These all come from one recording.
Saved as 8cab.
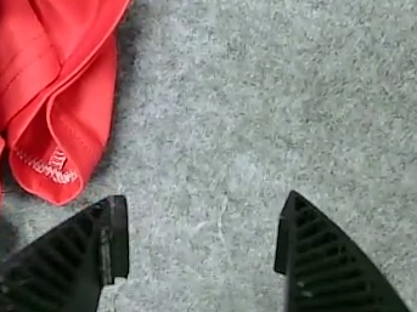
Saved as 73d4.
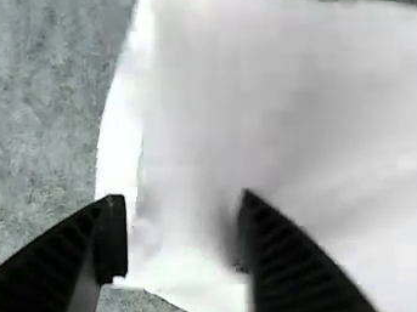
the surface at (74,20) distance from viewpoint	152 millimeters
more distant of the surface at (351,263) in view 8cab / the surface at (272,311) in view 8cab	the surface at (272,311) in view 8cab
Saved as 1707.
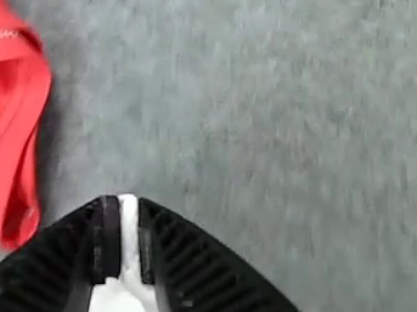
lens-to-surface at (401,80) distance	326 millimeters
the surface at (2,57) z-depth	236 millimeters
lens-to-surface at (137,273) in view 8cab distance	253 millimeters
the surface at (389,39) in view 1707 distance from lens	325 millimeters
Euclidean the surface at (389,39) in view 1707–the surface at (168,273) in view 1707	258 millimeters
